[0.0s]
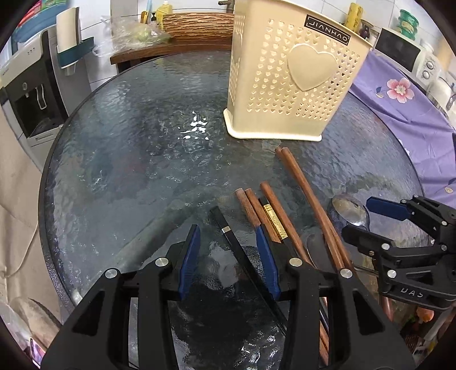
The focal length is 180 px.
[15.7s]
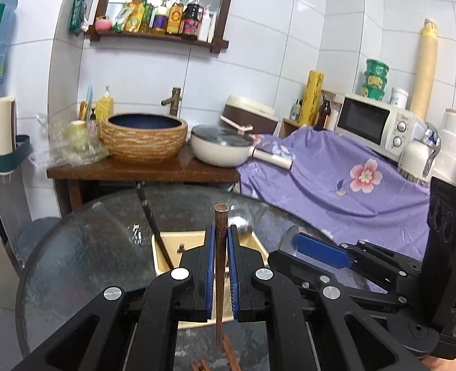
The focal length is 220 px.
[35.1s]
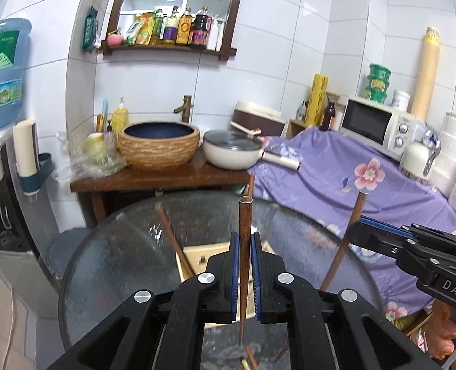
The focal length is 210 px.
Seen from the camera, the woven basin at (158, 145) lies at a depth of 75 centimetres.
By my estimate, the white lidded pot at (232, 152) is 86 centimetres from the camera.
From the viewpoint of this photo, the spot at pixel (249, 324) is 33 centimetres away.
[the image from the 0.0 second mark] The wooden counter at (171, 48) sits 50 centimetres from the camera.
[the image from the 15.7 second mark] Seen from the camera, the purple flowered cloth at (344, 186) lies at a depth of 90 centimetres.
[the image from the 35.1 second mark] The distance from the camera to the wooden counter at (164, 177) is 79 centimetres.
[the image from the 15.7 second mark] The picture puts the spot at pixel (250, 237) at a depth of 31 centimetres.
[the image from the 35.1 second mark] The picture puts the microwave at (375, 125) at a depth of 85 centimetres.
